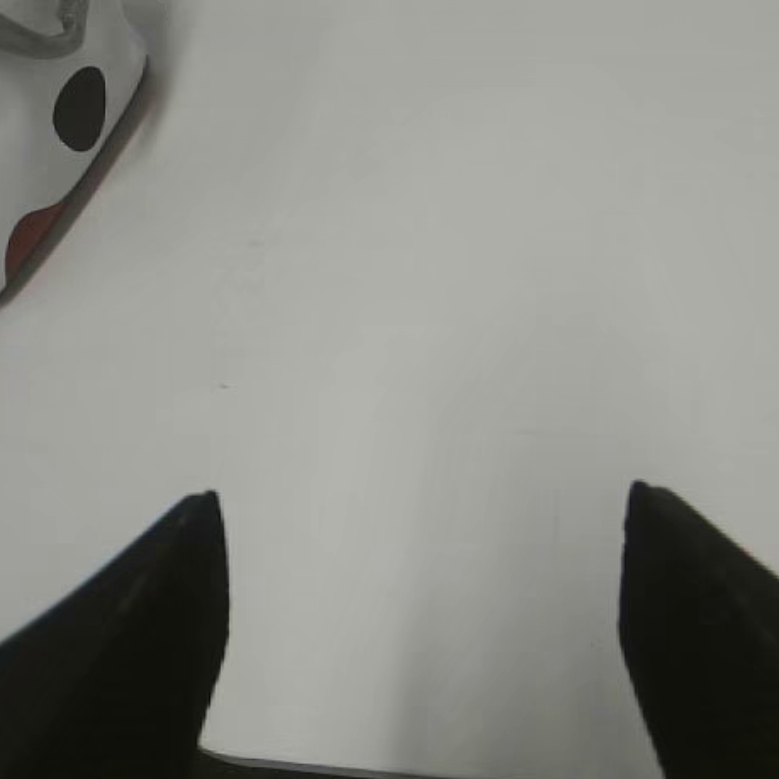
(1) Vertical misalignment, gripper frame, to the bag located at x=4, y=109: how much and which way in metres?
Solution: up: 0.022 m
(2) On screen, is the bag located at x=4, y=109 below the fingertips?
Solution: no
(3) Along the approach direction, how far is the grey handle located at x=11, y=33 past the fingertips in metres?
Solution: about 0.331 m
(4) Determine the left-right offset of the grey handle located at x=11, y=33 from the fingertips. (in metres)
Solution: left: 0.187 m
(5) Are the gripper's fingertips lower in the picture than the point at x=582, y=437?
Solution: yes
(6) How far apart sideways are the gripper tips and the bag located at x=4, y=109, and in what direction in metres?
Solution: left: 0.199 m
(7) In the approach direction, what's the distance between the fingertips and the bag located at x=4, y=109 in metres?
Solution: about 0.336 m
